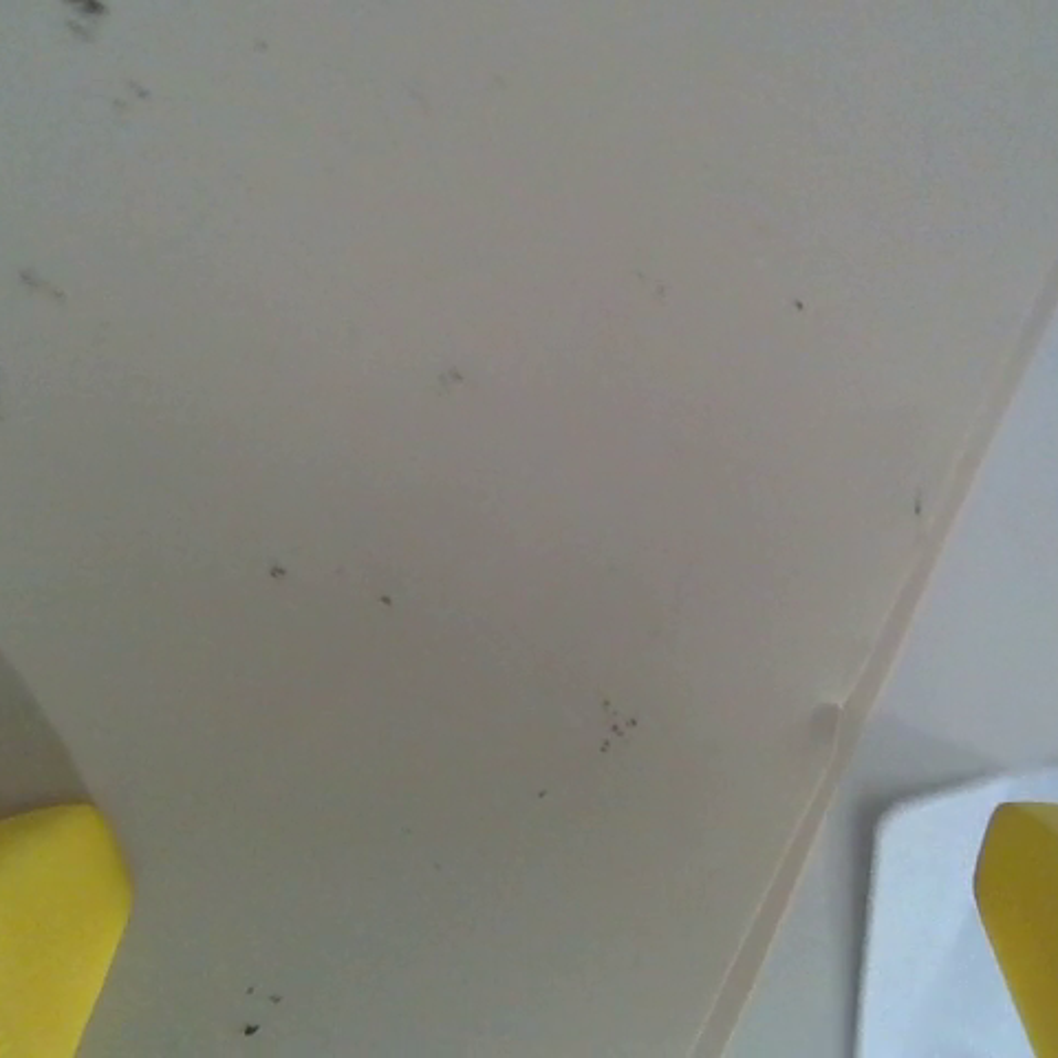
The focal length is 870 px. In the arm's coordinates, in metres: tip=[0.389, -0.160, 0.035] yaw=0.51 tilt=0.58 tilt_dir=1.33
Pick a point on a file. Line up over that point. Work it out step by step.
File: at (935, 926)
Going straight down, the gripper lands at: (486, 800)
Gap right in the image ≈ 0.078 m
Gap up in the image ≈ -0.033 m
Image right, in the arm's axes = (cos(yaw), sin(yaw)) = (cos(0.51), sin(0.51)) = (0.873, 0.488)
Image up, in the arm's axes = (-sin(yaw), cos(yaw)) = (-0.488, 0.873)
Move = gap right × image right + gap up × image up = 0.078 × (0.873, 0.488) + (-0.033) × (-0.488, 0.873) = (0.084, 0.009) m
Goal = tip + move = (0.389, -0.160) + (0.084, 0.009) = (0.473, -0.151) m
Length of the move = √(0.084² + 0.009²) = 0.084 m
Already lined up (within 0.02 m)? 0.084 ≥ 0.02, so no
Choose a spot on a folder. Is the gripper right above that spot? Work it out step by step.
Folder: at (439, 441)
Going straight down, the gripper lands at: (486, 800)
Gap right in the image ≈ -0.006 m
Gap up in the image ≈ 0.045 m
Image right, in the arm's axes = (cos(yaw), sin(yaw)) = (cos(0.51), sin(0.51)) = (0.873, 0.488)
Image up, in the arm's axes = (-sin(yaw), cos(yaw)) = (-0.488, 0.873)
Move = gap right × image right + gap up × image up = -0.006 × (0.873, 0.488) + 0.045 × (-0.488, 0.873) = (-0.027, 0.036) m
Goal = tip + move = (0.389, -0.160) + (-0.027, 0.036) = (0.362, -0.124) m
Length of the move = √((-0.027)² + 0.036²) = 0.045 m
Lined up (within 0.02 m)? 0.045 ≥ 0.02, so no
